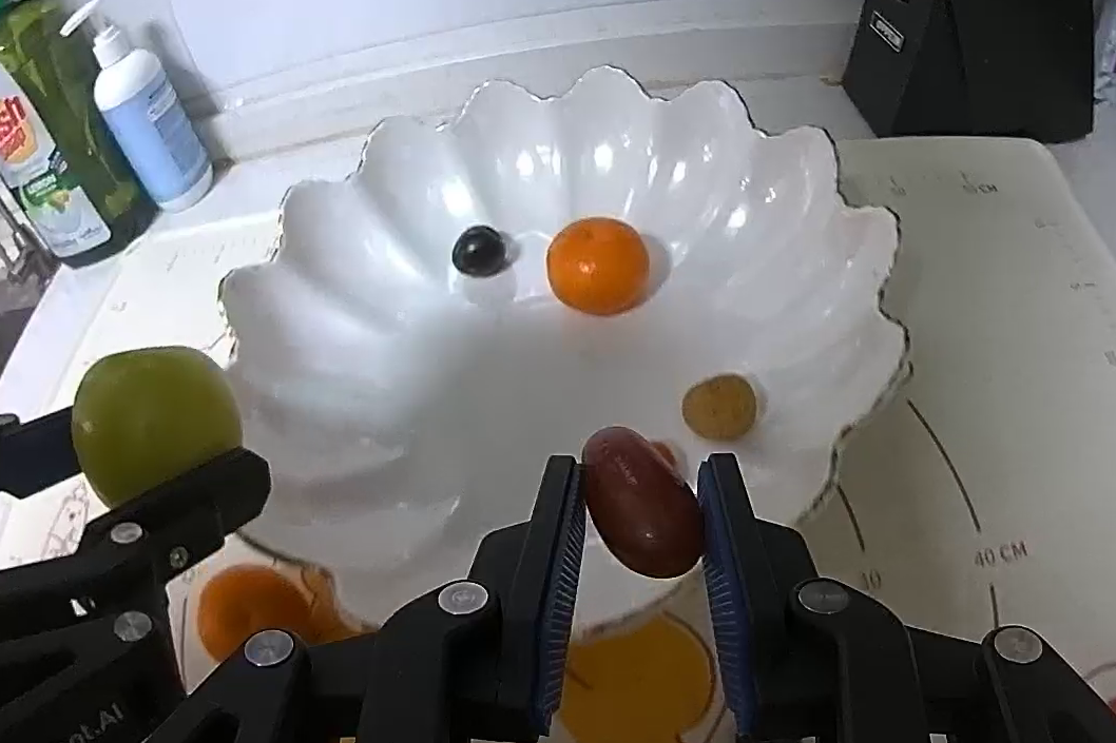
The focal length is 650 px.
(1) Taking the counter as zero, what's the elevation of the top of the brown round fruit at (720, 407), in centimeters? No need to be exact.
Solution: It reaches 3cm.
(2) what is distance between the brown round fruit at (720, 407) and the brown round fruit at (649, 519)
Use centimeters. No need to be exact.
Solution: Best guess: 14cm.
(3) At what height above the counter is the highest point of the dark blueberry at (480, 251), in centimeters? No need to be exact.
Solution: It reaches 3cm.
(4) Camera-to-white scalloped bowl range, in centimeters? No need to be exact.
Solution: Roughly 29cm.
